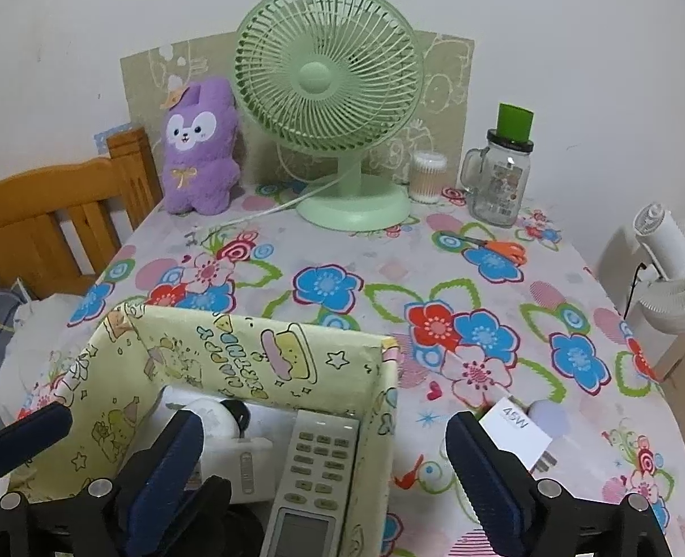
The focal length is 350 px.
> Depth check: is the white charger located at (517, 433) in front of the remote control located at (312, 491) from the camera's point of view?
no
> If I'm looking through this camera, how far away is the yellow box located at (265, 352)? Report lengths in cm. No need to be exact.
21 centimeters
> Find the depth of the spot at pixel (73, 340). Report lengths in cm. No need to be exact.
31 centimeters
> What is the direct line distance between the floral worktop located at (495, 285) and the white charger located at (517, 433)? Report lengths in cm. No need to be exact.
21 centimeters
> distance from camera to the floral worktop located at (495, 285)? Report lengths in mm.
387 millimeters
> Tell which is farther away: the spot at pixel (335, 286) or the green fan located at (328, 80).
the spot at pixel (335, 286)
